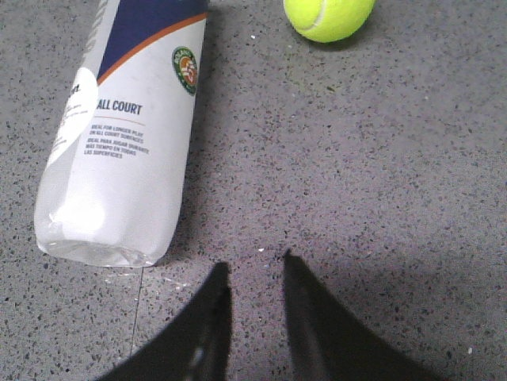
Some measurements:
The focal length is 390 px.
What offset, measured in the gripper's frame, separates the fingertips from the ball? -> 5.1 cm right, then 8.1 cm up, then 20.2 cm forward
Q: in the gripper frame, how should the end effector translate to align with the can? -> 6.8 cm left, then 2.2 cm up
